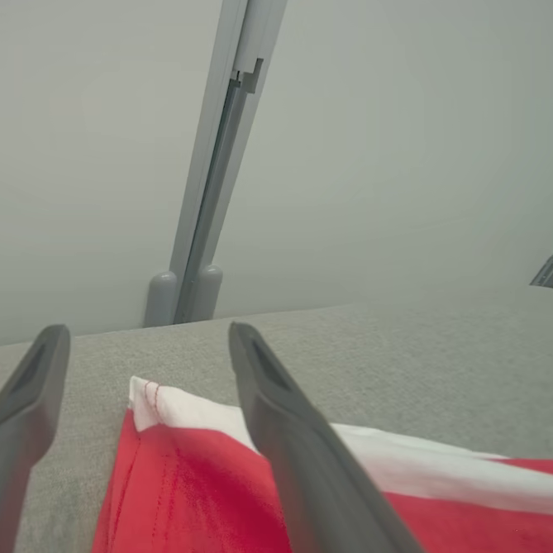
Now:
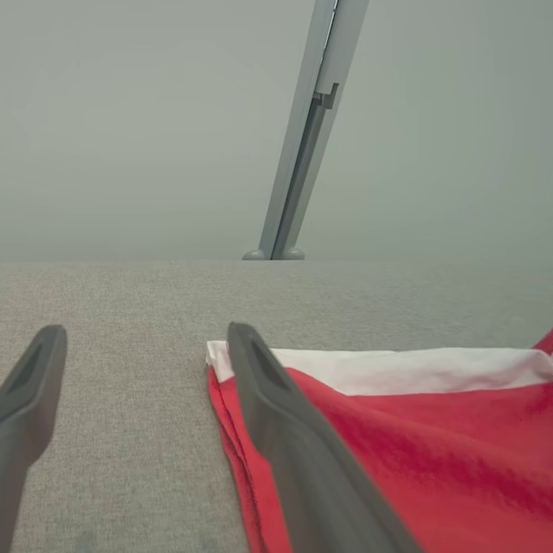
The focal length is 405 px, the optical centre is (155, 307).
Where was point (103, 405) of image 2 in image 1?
out of view
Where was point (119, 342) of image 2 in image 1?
out of view
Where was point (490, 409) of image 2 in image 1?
out of view
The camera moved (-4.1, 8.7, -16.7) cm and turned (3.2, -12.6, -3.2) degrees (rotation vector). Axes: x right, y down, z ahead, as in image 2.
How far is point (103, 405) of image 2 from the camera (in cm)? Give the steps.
Match in image 1: out of view, so can't triangulate
Depth ~ 21.9 cm
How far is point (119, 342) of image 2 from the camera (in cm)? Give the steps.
Match in image 1: out of view, so can't triangulate
Depth ~ 26.6 cm
